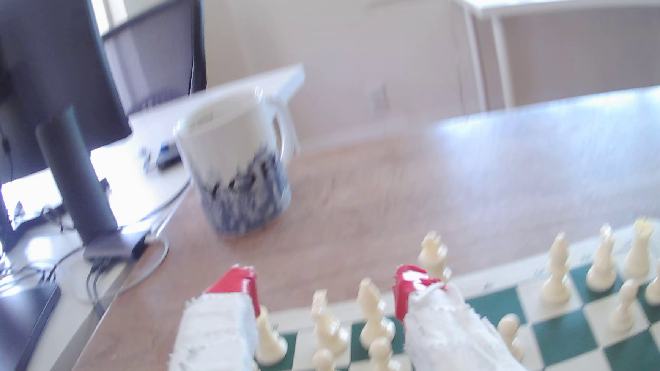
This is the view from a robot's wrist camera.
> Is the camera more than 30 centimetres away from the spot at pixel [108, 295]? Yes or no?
Yes.
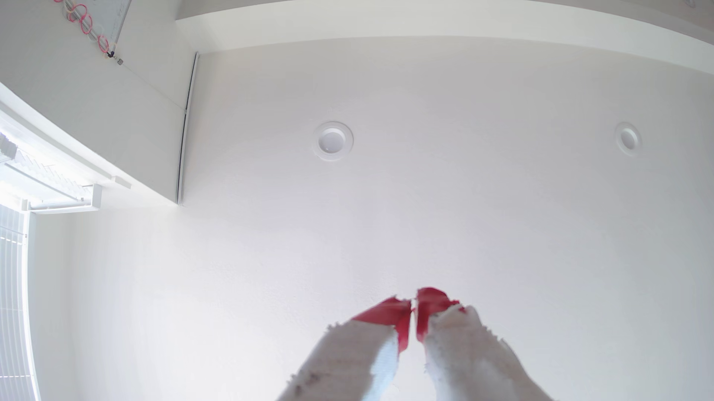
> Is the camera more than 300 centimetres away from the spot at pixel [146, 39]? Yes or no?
No.
